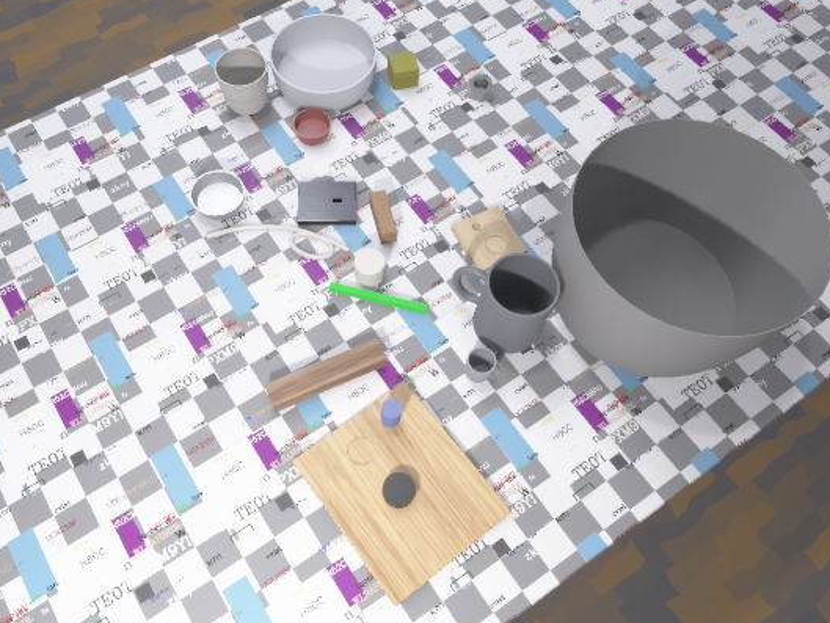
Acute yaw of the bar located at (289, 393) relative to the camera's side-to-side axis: 26 degrees
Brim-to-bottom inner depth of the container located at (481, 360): 0.031 meters
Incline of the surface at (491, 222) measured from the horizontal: 0 degrees
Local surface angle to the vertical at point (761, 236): 8 degrees
